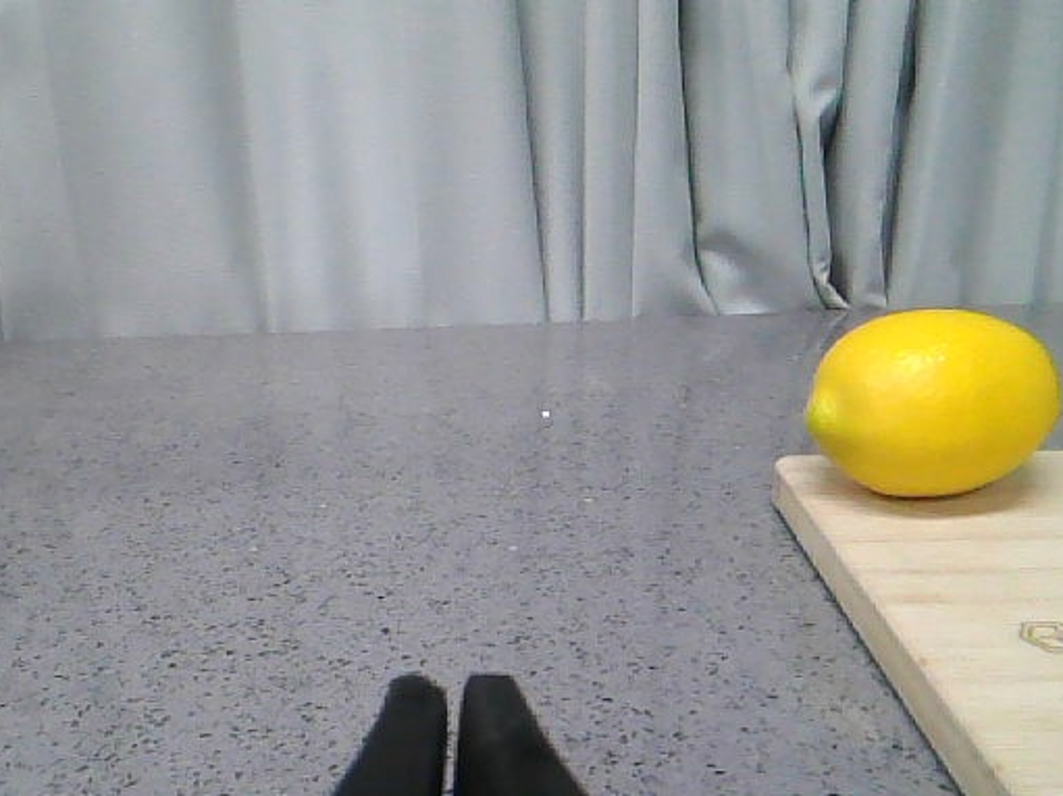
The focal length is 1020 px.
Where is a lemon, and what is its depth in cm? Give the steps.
Position in the image: (932, 400)
Edges: (934, 310), (934, 495)
Size in the image = 495 − 310 = 185 px
Physical size ≈ 6.4 cm
Distance = focal length × physical size ÷ size in the image = 1020 × 6.4 ÷ 185 = 35.3 cm
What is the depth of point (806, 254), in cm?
69.5
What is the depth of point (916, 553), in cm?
32.7
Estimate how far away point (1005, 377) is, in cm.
33.4
